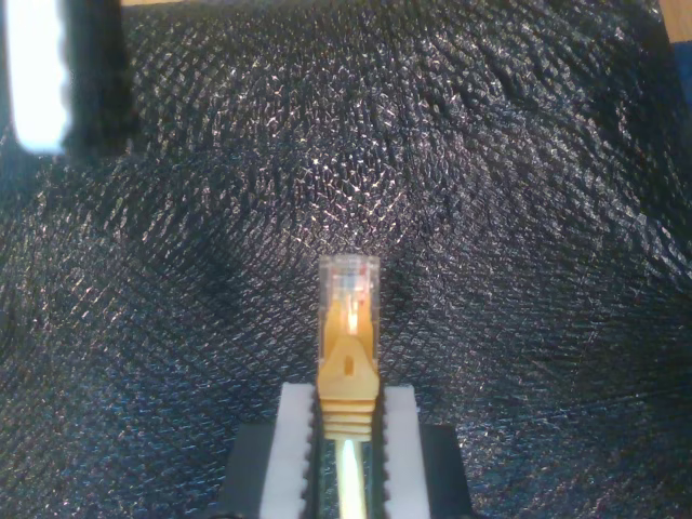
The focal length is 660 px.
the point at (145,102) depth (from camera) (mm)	474
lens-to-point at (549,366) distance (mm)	422
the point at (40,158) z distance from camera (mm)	463
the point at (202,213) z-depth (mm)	451
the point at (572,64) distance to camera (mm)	488
